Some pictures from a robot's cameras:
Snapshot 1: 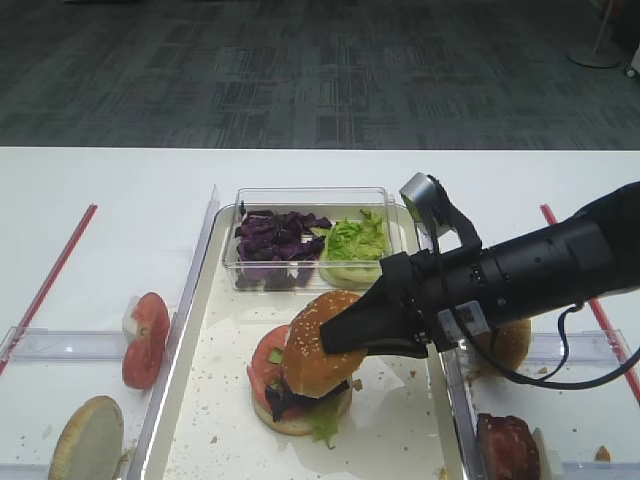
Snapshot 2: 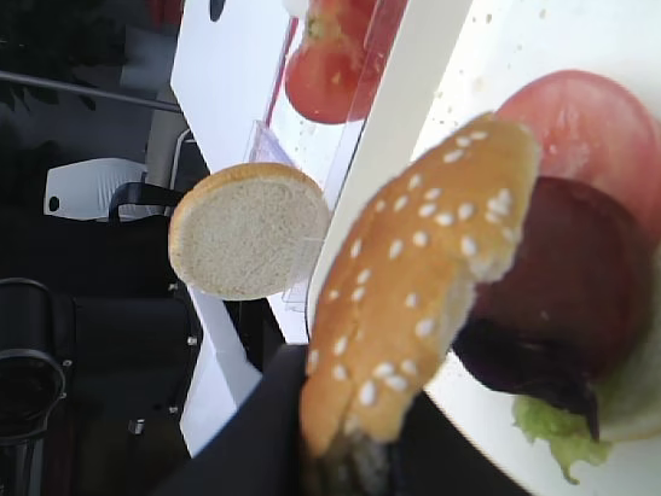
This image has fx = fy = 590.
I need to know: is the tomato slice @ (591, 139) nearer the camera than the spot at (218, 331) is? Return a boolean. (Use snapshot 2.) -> true
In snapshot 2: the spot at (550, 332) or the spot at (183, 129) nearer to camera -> the spot at (550, 332)
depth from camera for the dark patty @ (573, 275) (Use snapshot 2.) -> 147 mm
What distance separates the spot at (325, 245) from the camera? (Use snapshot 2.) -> 285 mm
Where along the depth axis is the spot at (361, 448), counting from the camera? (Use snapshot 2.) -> 79 mm
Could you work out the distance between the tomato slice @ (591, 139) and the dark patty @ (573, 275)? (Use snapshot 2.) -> 37 mm
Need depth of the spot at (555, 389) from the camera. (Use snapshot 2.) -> 149 mm
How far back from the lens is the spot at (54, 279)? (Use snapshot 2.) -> 1682 mm
